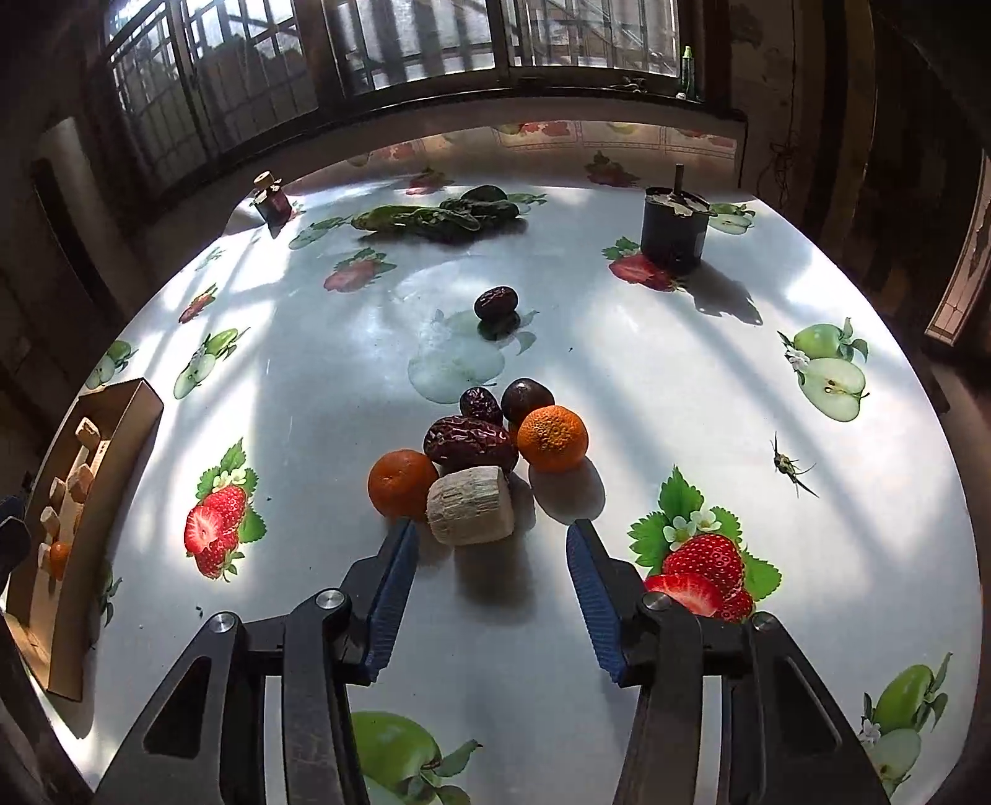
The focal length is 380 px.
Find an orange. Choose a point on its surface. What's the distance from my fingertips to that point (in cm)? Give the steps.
Where the fingertips would meet: pixel (492, 532), depth ~ 12.9 cm
Orange: pixel (401, 483), depth ~ 15.7 cm
Ahead = object depth - fingertip depth = 15.7 - 12.9 = 2.8 cm
Right of the fingertips ~ -3.8 cm
Down from the fingertips ~ -1.3 cm
Total distance = sqrt(ahead**2 + right**2 + down**2) = sqrt(2.8**2 + (-3.8)**2 + (-1.3)**2) = 4.9 cm
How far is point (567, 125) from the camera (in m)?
0.401
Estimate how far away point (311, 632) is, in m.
0.064
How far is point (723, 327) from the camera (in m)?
0.227
